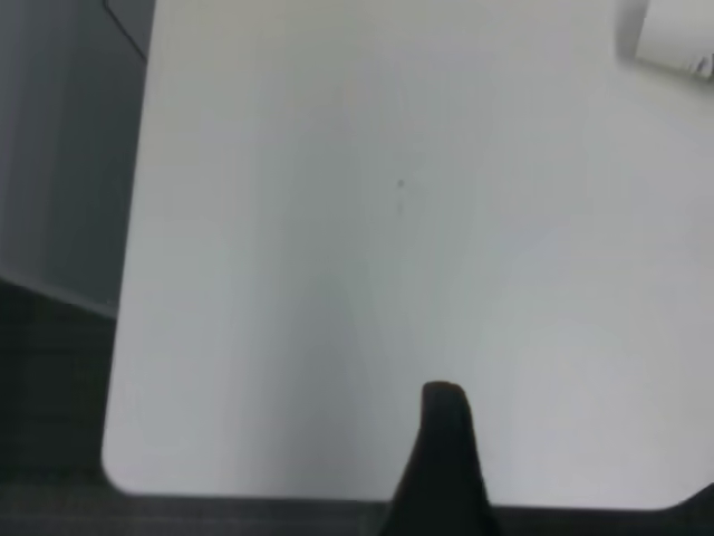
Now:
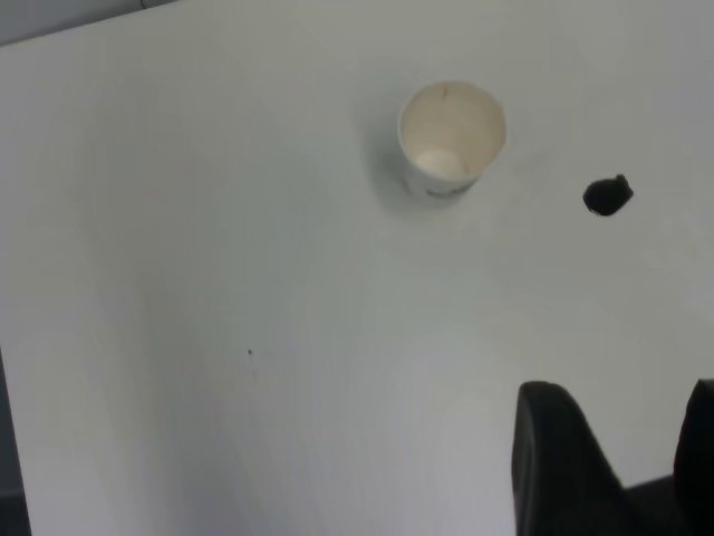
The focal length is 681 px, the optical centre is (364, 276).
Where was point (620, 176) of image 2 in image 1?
out of view
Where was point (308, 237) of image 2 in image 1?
[509, 68]
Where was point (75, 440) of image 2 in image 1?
[200, 219]
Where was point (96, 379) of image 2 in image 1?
[238, 163]
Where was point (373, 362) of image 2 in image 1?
[547, 227]
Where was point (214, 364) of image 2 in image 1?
[365, 181]
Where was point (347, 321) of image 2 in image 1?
[529, 173]
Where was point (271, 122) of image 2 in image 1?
out of view
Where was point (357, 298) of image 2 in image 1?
[548, 151]
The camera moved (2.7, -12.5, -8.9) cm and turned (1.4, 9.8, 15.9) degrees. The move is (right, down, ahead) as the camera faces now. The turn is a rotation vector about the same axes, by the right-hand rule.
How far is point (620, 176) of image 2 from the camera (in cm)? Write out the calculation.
Same point in image 1: out of view, so can't triangulate
Depth ~ 64.9 cm
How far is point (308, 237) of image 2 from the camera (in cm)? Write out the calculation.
Same point in image 1: (509, 68)
Lens distortion: small
Without the rotation = (509, 68) rotated by (-1.4, -9.8, -15.9) degrees = (333, 74)
Disparity in y = 74 - 237 = -163 px
Pixels from centre = 74 - 276 = -202 px
Depth = (focal length * move down - pixels from centre * move ahead) / disparity = (681 * (-12.5) - (-202) * (-8.9)) / (-163) = (-8512.5 - 1797.8) / (-163) = -10310.3 / (-163) = 63.3 cm
